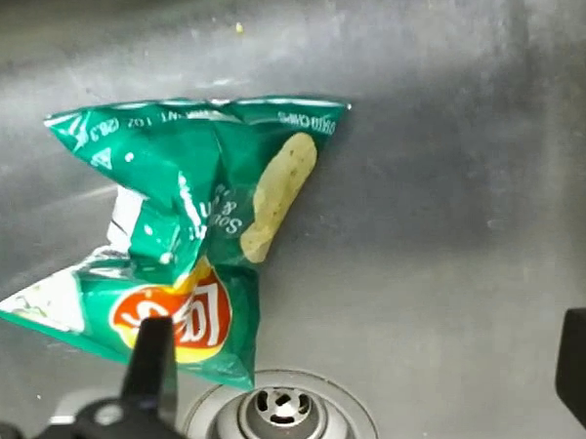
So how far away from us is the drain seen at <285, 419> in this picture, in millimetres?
~429 millimetres.
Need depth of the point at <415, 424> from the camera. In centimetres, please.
~40.2 centimetres.
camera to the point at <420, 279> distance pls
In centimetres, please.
~36.7 centimetres.
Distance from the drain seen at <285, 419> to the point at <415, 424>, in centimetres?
~7.8 centimetres.
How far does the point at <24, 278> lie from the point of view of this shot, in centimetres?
~36.5 centimetres.
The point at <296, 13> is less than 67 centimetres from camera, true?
Yes.
